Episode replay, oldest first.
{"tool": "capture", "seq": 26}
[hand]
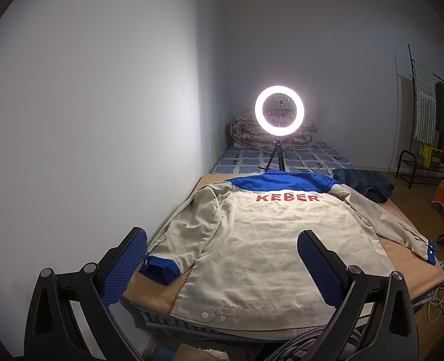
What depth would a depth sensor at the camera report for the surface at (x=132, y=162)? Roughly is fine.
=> Approximately 42 cm
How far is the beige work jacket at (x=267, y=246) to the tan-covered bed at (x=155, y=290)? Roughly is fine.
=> Approximately 31 cm
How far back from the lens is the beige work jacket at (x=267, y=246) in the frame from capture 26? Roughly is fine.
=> Approximately 45 cm
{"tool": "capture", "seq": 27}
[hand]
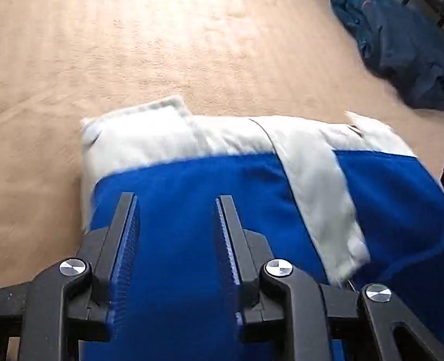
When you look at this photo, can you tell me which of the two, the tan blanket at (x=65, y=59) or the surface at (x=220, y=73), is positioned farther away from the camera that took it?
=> The surface at (x=220, y=73)
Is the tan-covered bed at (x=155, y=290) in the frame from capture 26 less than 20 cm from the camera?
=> No
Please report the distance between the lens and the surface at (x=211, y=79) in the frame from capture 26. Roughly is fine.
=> Approximately 102 cm
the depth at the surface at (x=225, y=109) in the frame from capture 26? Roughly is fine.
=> Approximately 143 cm
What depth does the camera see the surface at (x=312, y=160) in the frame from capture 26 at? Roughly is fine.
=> Approximately 114 cm
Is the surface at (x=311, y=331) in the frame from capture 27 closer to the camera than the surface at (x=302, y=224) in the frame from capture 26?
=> Yes
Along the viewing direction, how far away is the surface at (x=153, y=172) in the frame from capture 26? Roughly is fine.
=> Approximately 52 cm
